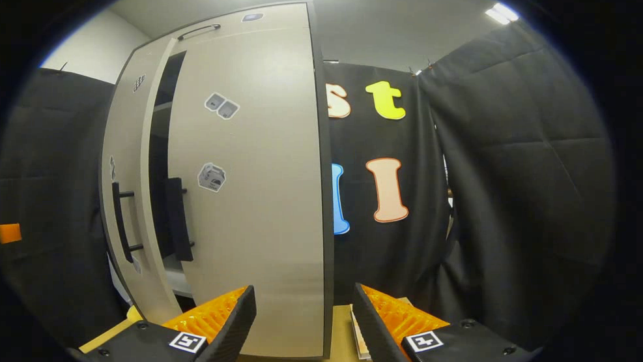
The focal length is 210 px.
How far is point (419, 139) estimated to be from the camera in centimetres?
91.4

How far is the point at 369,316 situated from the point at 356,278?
0.835 meters

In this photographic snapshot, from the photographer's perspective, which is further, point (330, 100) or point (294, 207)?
point (330, 100)

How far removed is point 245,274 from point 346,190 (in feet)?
2.011

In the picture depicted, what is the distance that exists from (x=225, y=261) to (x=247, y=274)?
4.5 centimetres

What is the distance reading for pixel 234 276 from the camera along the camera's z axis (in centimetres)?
28.9

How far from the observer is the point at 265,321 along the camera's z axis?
297 mm

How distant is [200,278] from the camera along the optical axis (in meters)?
0.284

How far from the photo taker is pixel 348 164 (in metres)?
0.865

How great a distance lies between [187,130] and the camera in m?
0.279

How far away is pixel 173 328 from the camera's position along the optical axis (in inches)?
2.21

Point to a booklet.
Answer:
[359,340]

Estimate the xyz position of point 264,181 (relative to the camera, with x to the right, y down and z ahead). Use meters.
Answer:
(-0.082, -0.001, 0.291)

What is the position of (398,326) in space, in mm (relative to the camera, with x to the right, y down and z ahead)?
(42, 82, 75)

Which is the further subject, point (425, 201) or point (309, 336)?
point (425, 201)

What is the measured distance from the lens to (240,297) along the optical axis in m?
0.109

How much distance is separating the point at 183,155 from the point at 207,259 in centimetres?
20.3

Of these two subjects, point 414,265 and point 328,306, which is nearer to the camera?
point 328,306
